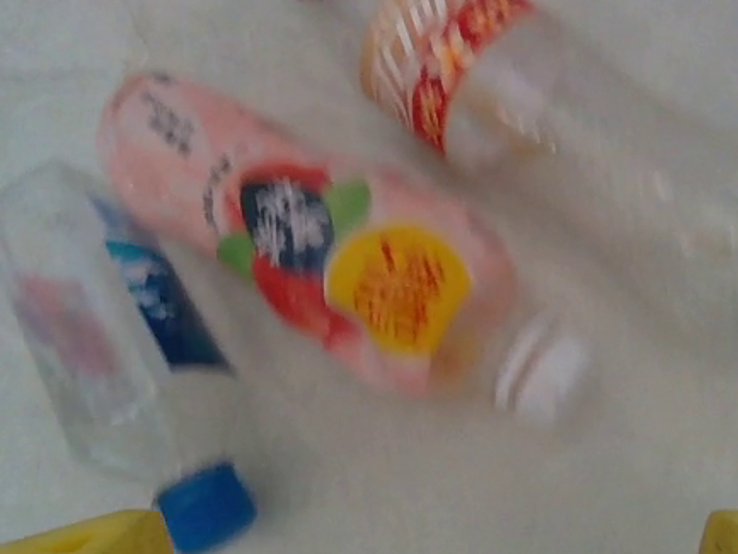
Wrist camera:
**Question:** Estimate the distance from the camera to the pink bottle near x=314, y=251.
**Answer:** 20.8 cm

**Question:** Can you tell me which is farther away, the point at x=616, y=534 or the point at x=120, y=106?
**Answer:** the point at x=120, y=106

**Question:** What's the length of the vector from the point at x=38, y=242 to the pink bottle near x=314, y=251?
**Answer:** 12.5 cm

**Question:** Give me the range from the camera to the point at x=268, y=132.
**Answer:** 25.0 cm

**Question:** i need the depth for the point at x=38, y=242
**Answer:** 26.7 cm

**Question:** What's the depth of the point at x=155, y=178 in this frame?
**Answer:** 24.6 cm

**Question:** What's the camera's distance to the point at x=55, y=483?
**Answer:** 30.1 cm

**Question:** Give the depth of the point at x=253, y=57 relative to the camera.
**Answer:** 32.6 cm

